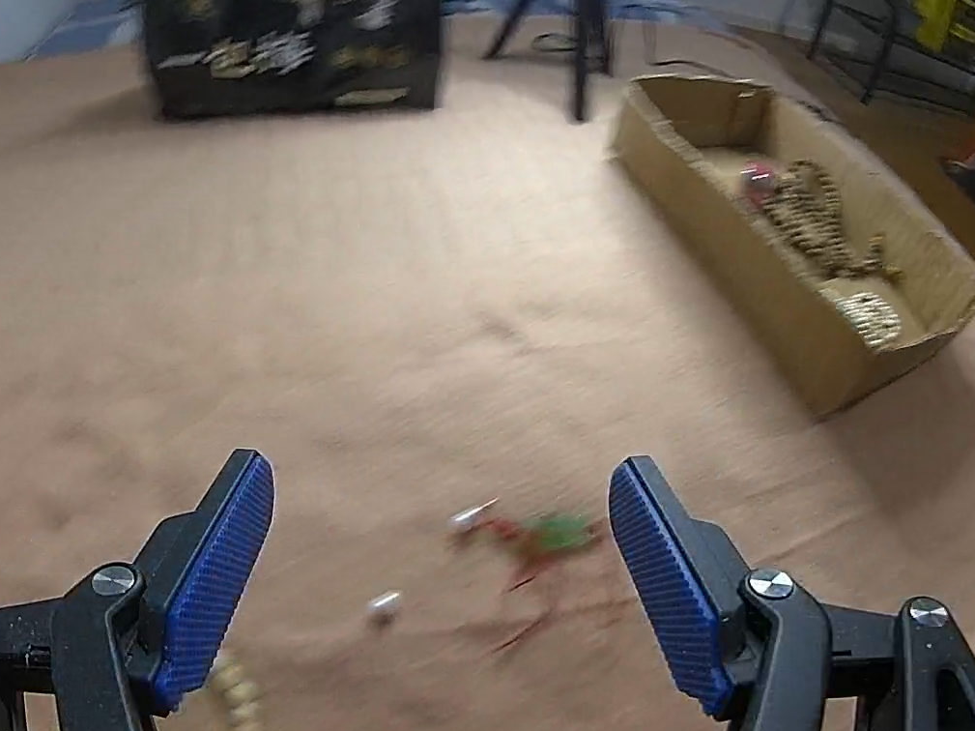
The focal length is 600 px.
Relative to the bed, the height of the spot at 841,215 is 0.020 m.
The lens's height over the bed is 0.224 m.
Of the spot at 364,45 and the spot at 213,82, the spot at 364,45 is higher.
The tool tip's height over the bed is 0.105 m.
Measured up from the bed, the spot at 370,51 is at 0.047 m.
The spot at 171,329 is 0.000 m above the bed.
